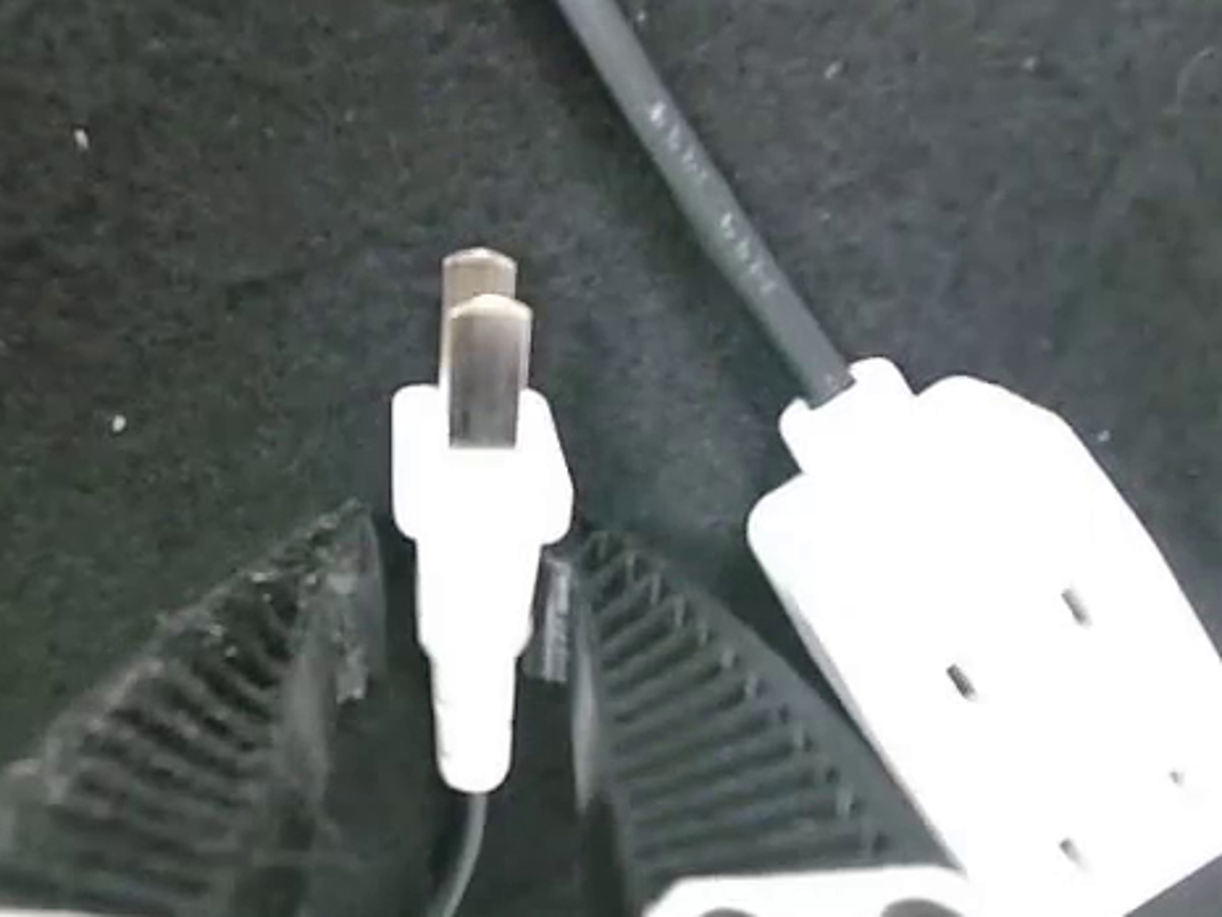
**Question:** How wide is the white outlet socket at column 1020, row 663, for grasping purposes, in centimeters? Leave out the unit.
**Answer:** 3

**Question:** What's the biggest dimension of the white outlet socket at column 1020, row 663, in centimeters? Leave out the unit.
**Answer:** 6

